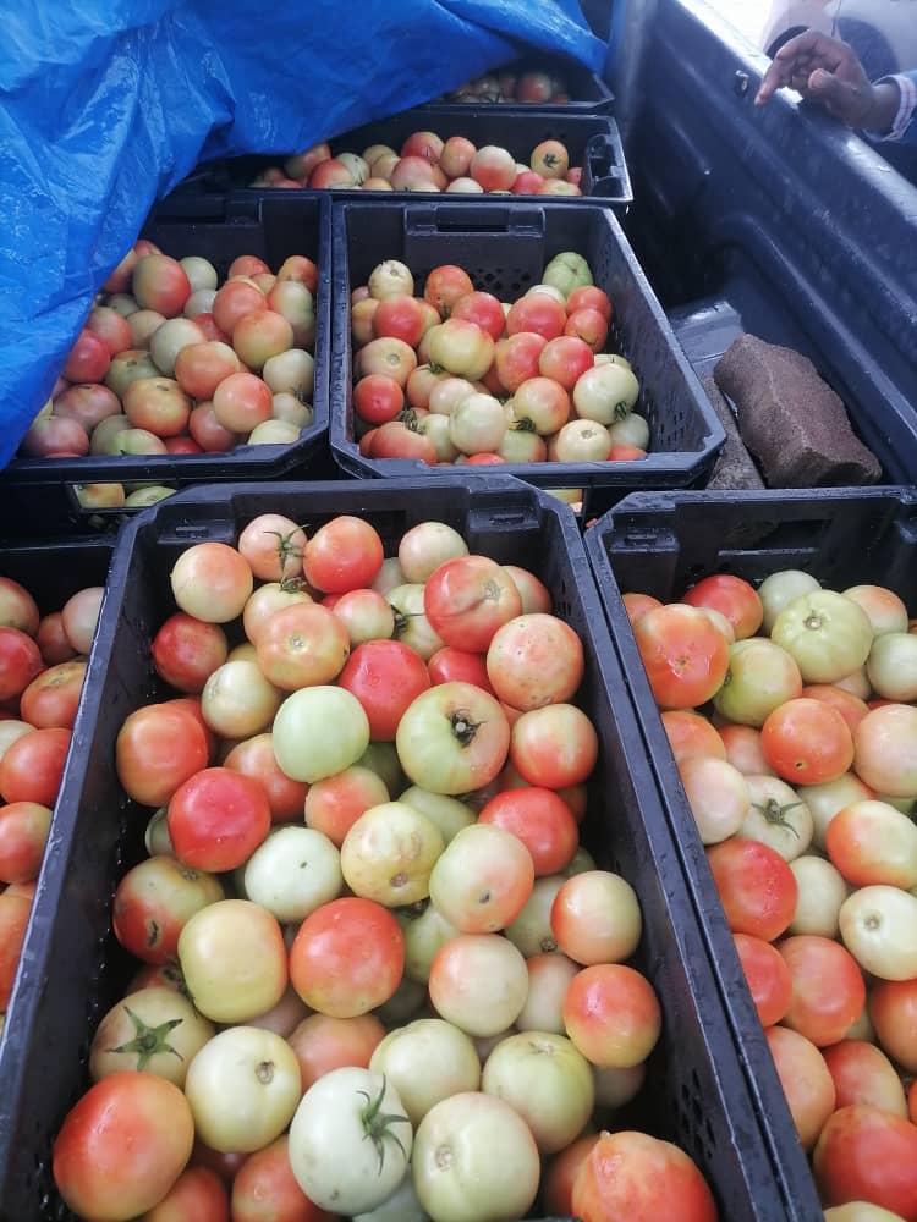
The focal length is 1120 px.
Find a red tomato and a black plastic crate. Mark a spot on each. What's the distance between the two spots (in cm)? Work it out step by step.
Red tomato: at (347, 957), depth ≈ 58.7 cm
Black plastic crate: at (457, 120), depth ≈ 133.7 cm
Offset across the image ≈ 77.1 cm
Depth offset = 133.7 - 58.7 = 75.0 cm
Distance = √(offset across the image² + depth offset²) = √(77.1² + 75.0²) = 107.6 cm
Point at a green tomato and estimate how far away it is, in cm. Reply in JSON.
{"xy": [824, 636], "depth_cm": 74.4}
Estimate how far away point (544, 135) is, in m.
1.35
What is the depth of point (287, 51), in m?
1.10
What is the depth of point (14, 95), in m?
0.78
